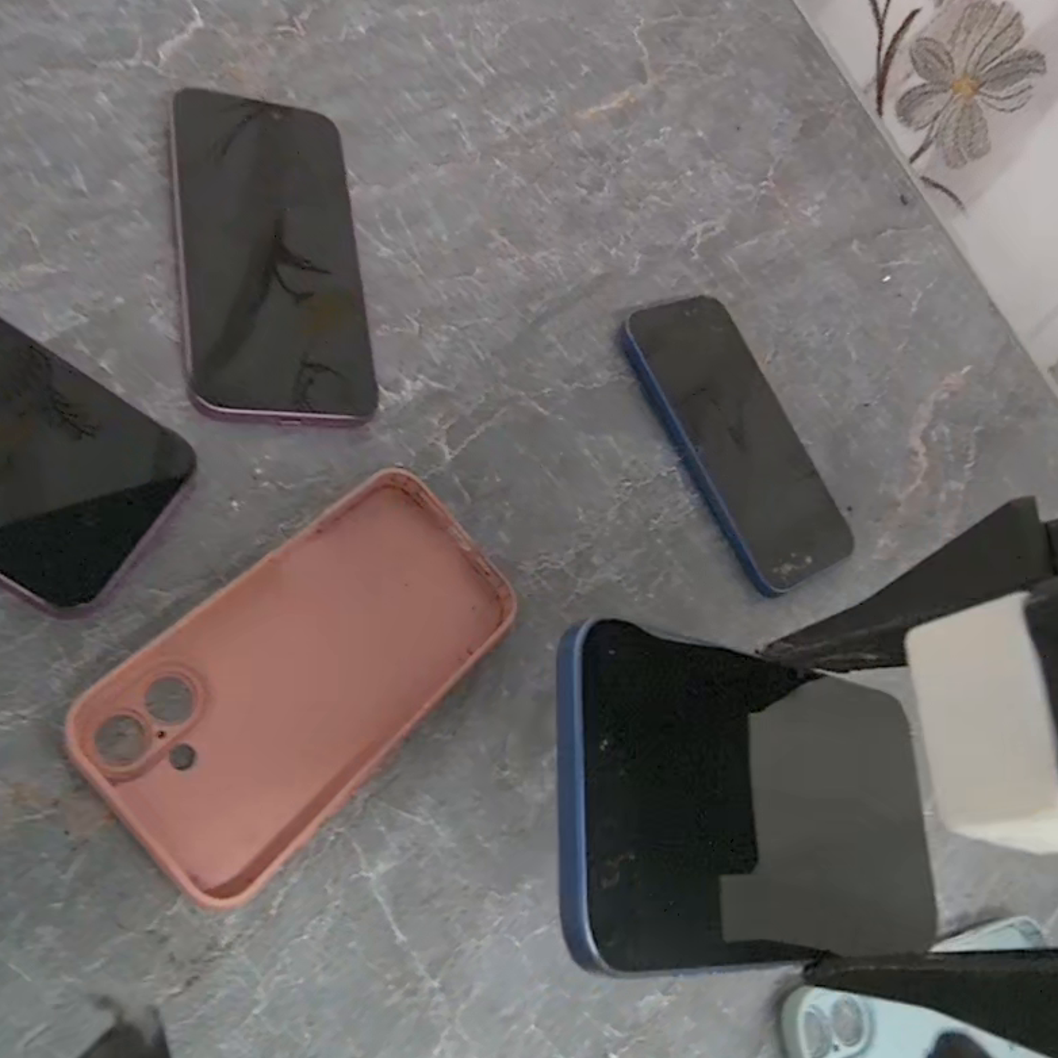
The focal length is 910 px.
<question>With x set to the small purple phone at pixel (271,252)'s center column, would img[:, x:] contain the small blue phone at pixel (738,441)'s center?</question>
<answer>yes</answer>
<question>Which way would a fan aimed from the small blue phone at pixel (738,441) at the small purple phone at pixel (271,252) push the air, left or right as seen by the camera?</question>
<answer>left</answer>
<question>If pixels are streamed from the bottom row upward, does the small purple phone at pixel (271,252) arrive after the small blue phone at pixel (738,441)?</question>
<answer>yes</answer>
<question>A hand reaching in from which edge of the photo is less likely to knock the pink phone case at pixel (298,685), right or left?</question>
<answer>right</answer>
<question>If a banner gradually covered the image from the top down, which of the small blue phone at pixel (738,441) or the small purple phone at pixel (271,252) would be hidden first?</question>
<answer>the small purple phone</answer>
